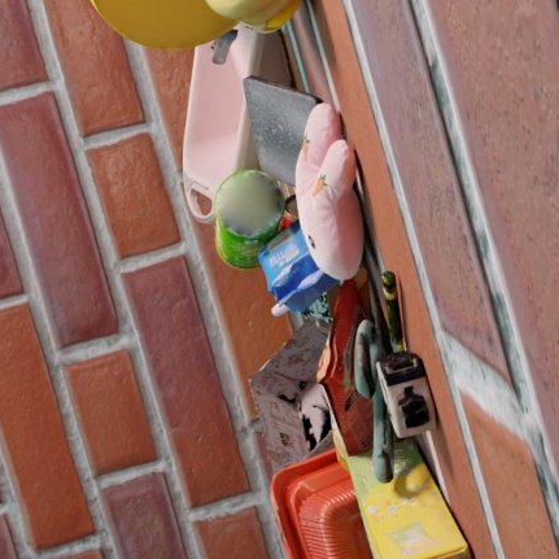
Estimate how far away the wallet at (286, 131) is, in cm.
114.0
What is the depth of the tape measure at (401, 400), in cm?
93.7
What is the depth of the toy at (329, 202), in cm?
102.2
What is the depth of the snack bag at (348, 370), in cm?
114.1
